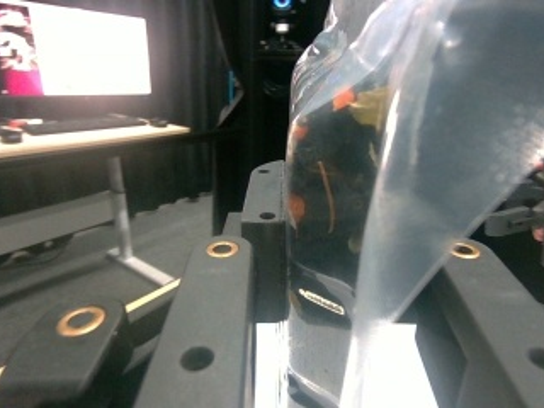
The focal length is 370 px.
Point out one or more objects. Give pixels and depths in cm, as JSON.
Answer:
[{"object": "keyboard", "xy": [118, 119], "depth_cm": 155.0}]

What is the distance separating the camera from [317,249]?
0.077 meters

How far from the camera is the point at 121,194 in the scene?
5.855ft

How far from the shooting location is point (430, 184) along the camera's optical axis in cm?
6.2

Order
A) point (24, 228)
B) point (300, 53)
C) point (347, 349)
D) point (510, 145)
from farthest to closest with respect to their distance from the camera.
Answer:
point (24, 228)
point (300, 53)
point (347, 349)
point (510, 145)

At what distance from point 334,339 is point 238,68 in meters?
1.492

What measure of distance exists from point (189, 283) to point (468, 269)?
0.053 m

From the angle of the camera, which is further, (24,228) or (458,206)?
(24,228)

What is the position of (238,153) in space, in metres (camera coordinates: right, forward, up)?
(-0.137, 1.581, 0.213)

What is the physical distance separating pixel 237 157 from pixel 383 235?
154.2 centimetres

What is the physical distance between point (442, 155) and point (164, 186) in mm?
2542

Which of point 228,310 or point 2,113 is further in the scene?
point 2,113

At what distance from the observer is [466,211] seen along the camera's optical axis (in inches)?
2.44

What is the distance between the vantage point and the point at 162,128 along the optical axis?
1.502 m

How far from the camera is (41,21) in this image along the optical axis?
4.600 ft

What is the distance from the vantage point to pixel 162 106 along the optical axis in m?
2.360

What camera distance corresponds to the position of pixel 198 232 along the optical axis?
2217 mm

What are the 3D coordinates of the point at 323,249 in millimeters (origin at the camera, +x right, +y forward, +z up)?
(11, 77, -9)
